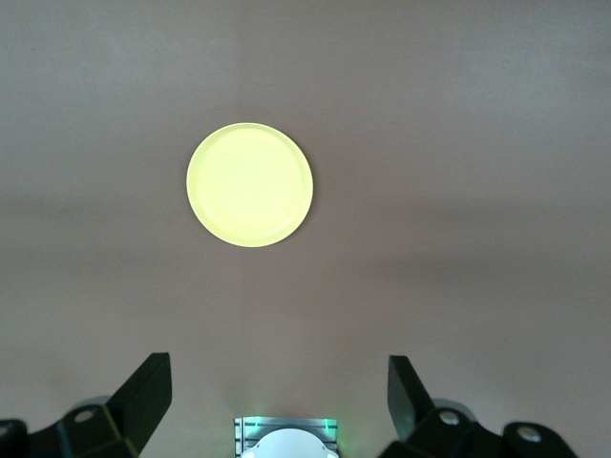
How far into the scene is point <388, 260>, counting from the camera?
59.3 cm
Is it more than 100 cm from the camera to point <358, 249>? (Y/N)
N
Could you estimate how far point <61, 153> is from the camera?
54.1 cm
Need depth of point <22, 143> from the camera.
53.6 cm
